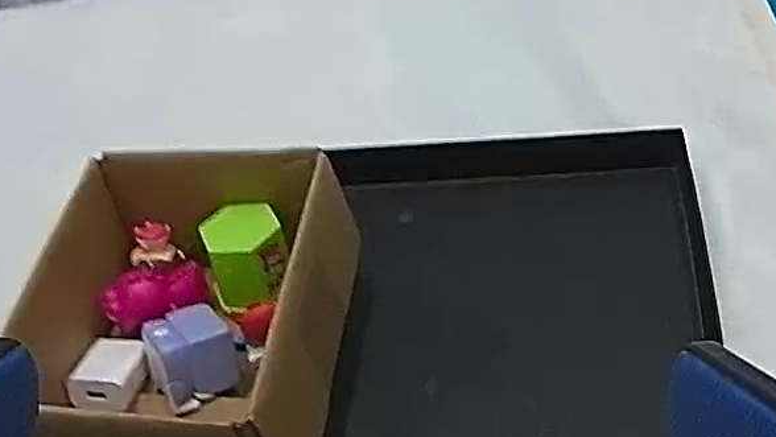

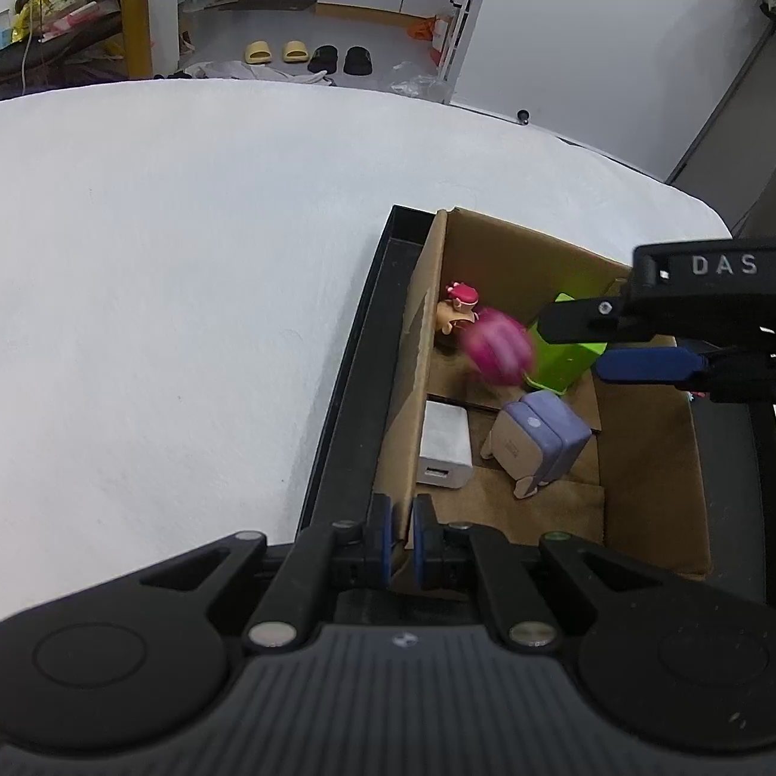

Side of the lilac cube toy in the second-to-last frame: left.
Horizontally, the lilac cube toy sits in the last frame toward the right.
